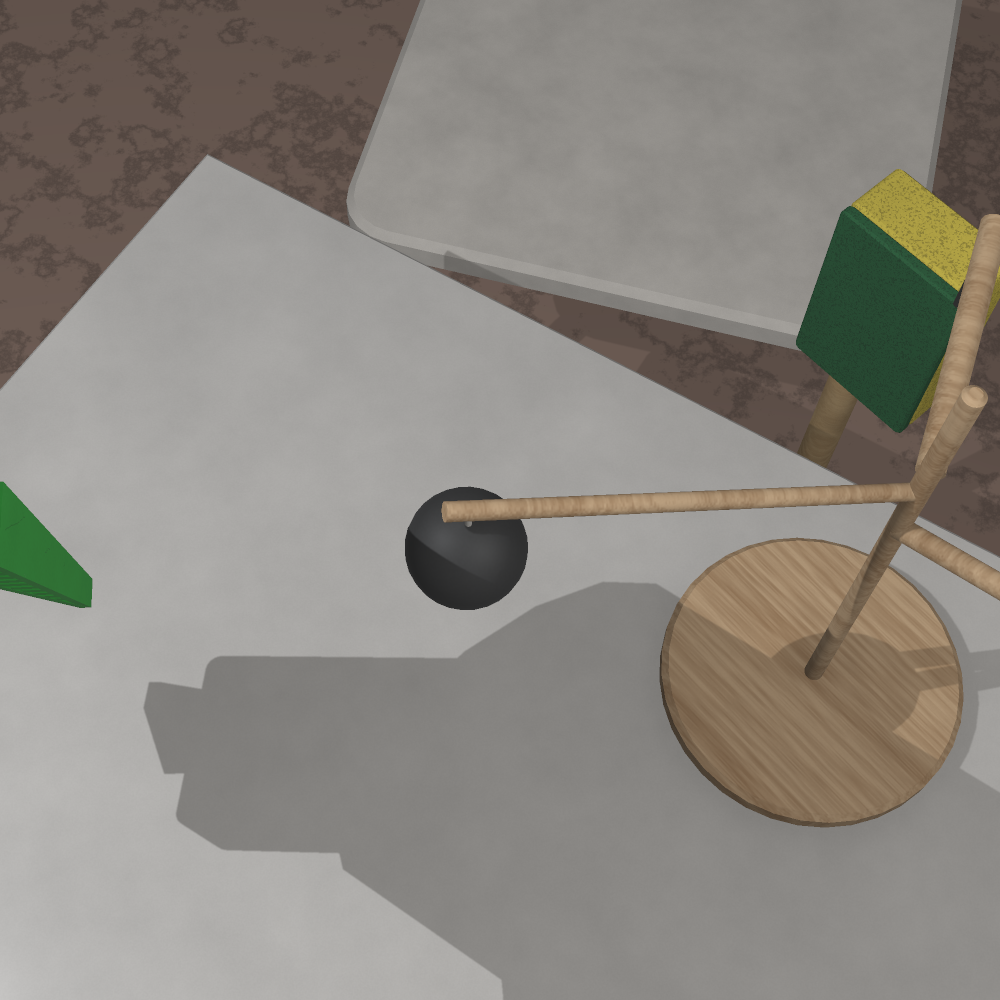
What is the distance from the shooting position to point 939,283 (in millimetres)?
631

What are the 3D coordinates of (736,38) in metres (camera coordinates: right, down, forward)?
(0.195, -0.380, 1.269)

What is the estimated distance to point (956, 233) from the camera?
25.32 inches

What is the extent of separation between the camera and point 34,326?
1664 mm

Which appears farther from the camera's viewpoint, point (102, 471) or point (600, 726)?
point (102, 471)

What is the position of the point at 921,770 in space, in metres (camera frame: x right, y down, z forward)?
(0.192, 0.123, 0.702)

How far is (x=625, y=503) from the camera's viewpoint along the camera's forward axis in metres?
0.521

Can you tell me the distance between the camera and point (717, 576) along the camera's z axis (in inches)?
29.30

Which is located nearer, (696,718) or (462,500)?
(462,500)

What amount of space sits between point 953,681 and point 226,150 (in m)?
1.281

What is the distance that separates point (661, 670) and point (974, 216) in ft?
3.992

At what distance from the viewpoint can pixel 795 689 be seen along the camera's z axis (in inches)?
28.29

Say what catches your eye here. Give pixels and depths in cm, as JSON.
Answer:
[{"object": "sponge", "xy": [890, 297], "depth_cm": 65.8}]

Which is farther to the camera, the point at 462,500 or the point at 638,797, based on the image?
the point at 638,797

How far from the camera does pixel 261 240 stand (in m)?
0.844

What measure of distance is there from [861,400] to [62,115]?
133.5 cm

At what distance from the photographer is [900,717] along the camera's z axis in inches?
28.11

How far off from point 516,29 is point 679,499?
835 millimetres
